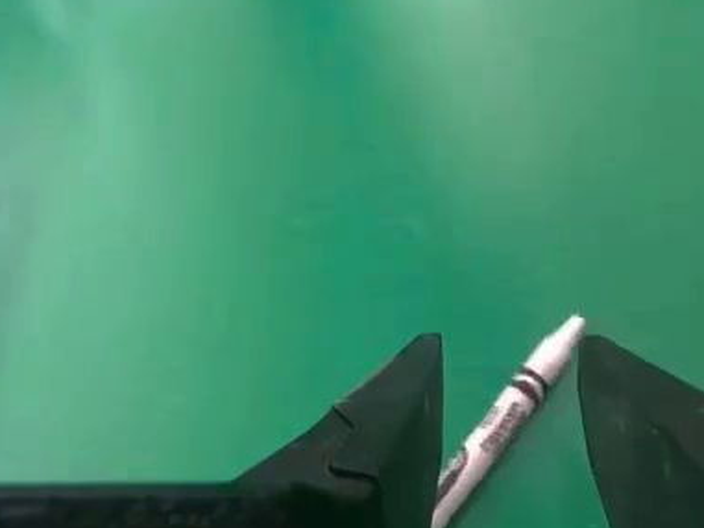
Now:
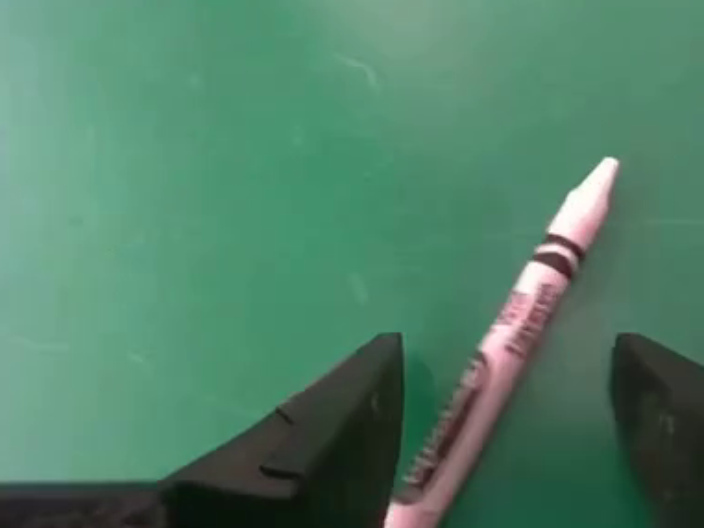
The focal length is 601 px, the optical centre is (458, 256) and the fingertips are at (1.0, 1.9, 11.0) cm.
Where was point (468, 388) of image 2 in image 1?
[451, 469]
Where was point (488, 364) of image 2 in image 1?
[466, 455]
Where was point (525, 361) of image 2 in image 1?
[493, 456]
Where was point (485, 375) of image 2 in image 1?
[463, 462]
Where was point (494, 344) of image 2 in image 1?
[472, 441]
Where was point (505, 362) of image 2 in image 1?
[478, 455]
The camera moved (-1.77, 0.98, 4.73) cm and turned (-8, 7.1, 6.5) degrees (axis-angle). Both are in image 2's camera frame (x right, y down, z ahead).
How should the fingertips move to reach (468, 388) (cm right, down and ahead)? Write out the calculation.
In image 1: (451, 469)
Lens distortion: small
With the camera's turn undone = (451, 469) rotated by (8, -7.1, -6.5) degrees = (397, 383)
Parallax in x = 397 - 468 = -71 px
Pixels from centre = 397 - 458 = -61 px
Depth = (focal length × move right - pixels from centre × move ahead) / parallax = (601 × (-1.77) - (-61) × 4.73) / (-71) = (-1063.77 - (-288.53)) / (-71) = -775.24 / (-71) = 10.9 cm
Right of the camera = (x - centre x) × depth / focal length = (468 - 458) × 10.9 / 601 = 0.2 cm
Down from the camera = (y - centre y) × depth / focal length = (388 - 256) × 10.9 / 601 = 2.4 cm
From the fingertips = (right, down, depth) - fingertips = (0.2, 2.4, 10.9) - (1.0, 1.9, 11.0) = (-0.8, 0.5, -0.1) cm
Is that point where the fingertips would close? yes
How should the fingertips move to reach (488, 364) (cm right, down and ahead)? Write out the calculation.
In image 1: (466, 455)
Lens distortion: small
With the camera's turn undone = (466, 455) rotated by (8, -7.1, -6.5) degrees = (410, 368)
Parallax in x = 410 - 488 = -78 px
Pixels from centre = 410 - 458 = -48 px
Depth = (focal length × move right - pixels from centre × move ahead) / parallax = (601 × (-1.77) - (-48) × 4.73) / (-78) = (-1063.77 - (-227.04)) / (-78) = -836.73 / (-78) = 10.7 cm
Right of the camera = (x - centre x) × depth / focal length = (488 - 458) × 10.7 / 601 = 0.5 cm
Down from the camera = (y - centre y) × depth / focal length = (364 - 256) × 10.7 / 601 = 1.9 cm
From the fingertips = (right, down, depth) - fingertips = (0.5, 1.9, 10.7) - (1.0, 1.9, 11.0) = (-0.5, 0.0, -0.3) cm
Is that point where the fingertips would close? yes
